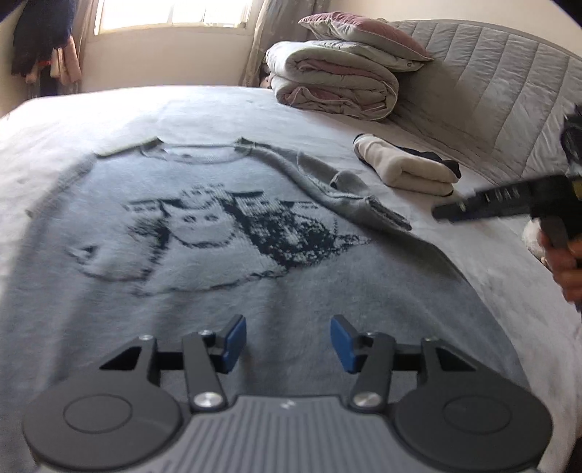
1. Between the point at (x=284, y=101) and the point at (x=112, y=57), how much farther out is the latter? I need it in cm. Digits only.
52.6
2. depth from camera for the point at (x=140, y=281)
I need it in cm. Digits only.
17.9
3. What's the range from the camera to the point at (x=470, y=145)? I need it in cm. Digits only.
70.7
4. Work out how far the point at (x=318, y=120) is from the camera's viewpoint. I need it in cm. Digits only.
74.8
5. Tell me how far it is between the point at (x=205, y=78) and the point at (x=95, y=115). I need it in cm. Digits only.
168.2
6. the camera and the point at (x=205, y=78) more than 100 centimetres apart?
Yes
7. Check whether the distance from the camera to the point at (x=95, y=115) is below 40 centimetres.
No
